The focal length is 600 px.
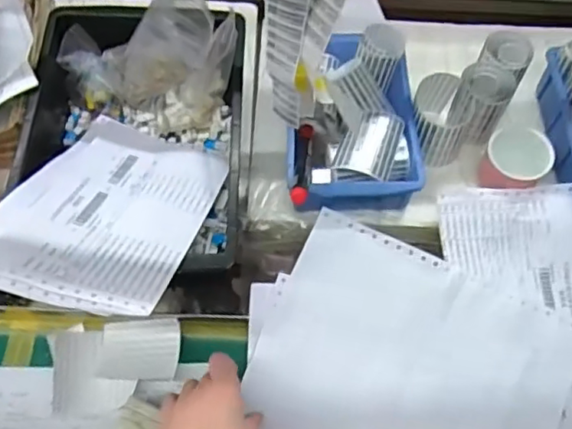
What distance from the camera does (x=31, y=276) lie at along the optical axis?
0.444 metres

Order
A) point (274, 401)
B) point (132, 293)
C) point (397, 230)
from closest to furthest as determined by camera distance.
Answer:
point (132, 293) < point (274, 401) < point (397, 230)

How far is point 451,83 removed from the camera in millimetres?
616

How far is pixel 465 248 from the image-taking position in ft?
1.881

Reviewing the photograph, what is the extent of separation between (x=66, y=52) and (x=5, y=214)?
0.708 feet

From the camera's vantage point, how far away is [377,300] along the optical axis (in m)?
0.552

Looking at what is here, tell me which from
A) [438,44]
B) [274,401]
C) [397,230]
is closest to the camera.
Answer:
[274,401]

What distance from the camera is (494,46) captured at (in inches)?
24.31

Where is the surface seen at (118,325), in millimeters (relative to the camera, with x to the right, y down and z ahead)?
(-162, 108, 580)

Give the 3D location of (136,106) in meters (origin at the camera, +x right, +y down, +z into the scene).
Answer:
(-0.159, -0.115, 0.642)

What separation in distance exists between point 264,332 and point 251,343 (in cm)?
1.7

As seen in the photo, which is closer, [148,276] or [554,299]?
[148,276]

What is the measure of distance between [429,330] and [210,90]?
33.6 centimetres

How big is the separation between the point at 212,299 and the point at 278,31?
0.337 m

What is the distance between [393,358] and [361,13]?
0.447 m

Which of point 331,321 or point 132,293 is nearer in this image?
point 132,293

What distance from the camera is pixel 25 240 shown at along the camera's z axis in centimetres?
47.3

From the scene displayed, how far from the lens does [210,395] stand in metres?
0.470

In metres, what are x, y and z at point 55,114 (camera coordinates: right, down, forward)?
(-0.242, -0.105, 0.636)

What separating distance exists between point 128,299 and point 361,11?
50.1 centimetres

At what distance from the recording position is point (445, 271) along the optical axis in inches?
22.13

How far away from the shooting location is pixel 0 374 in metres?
0.557

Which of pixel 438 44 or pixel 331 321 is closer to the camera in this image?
pixel 331 321
